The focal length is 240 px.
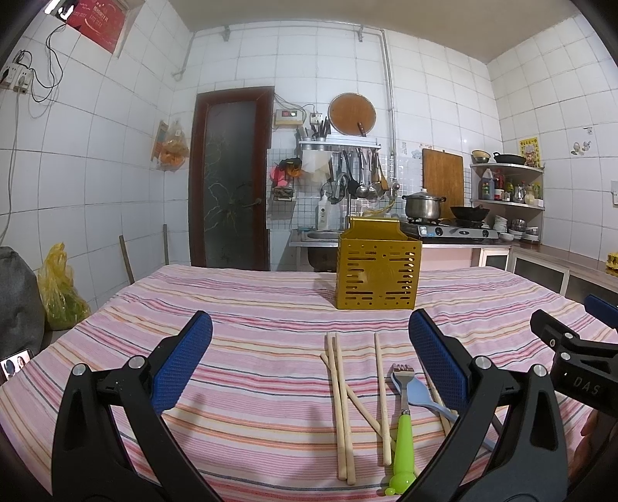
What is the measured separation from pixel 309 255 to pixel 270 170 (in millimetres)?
753

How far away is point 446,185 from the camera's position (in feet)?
5.609

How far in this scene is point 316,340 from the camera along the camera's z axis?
316mm

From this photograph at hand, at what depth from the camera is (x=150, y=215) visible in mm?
1499

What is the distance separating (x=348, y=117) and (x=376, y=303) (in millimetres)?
1618

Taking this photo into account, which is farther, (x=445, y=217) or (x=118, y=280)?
(x=445, y=217)

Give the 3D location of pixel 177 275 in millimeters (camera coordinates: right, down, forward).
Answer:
(-329, 74, 529)

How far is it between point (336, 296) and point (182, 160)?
175.2 centimetres

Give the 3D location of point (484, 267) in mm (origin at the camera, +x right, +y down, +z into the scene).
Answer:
(578, 70, 626)

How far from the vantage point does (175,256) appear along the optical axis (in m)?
1.757

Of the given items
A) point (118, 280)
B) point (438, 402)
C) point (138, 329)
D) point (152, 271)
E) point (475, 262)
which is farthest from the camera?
point (152, 271)

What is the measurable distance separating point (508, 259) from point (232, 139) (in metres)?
2.235

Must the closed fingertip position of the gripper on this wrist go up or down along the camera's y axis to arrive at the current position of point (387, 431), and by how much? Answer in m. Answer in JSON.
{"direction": "down", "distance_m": 0.123}

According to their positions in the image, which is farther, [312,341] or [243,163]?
[243,163]

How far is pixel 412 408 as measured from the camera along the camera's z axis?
0.575ft

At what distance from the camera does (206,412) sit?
6.58 inches

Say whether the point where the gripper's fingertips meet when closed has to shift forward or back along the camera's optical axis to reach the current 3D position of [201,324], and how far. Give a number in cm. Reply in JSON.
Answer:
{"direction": "back", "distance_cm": 3.7}

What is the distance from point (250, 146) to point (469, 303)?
1.706 metres

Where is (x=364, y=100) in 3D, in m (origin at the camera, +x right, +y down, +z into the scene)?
(0.431, -1.137, 1.584)

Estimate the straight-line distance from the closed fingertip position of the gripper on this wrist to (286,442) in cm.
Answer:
12.7

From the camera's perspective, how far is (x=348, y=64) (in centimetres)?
154.1

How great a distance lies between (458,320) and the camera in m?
0.339

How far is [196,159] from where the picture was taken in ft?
5.394

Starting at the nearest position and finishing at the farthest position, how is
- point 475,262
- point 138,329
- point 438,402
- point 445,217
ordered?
point 438,402
point 138,329
point 475,262
point 445,217

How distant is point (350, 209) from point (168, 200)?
4.718 feet

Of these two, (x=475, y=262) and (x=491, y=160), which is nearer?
(x=475, y=262)

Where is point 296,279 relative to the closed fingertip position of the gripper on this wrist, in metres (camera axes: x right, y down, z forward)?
(-0.031, 0.046, 0.443)
